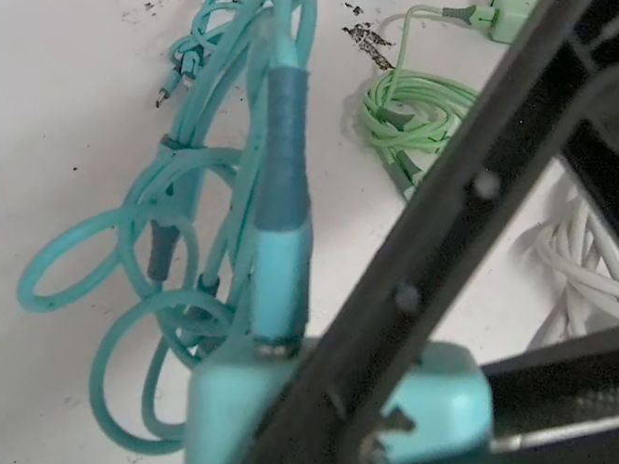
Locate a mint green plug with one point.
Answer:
[510,12]

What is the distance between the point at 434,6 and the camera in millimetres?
451

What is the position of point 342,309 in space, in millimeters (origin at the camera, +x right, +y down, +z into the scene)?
(4, 8, 75)

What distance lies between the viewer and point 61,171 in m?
0.32

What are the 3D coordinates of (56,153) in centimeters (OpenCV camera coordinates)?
(-13.0, -3.9, 32.5)

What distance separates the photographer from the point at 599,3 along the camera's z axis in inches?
2.30

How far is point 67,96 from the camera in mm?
348

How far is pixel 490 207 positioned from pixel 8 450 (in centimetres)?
23.8

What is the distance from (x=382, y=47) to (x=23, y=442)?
11.79 inches

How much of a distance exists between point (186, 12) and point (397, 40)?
14.4 centimetres

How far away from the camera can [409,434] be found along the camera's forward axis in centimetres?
7.9

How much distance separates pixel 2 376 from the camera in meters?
0.26

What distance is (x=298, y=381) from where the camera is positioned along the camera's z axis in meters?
0.08

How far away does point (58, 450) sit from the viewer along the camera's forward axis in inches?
9.89
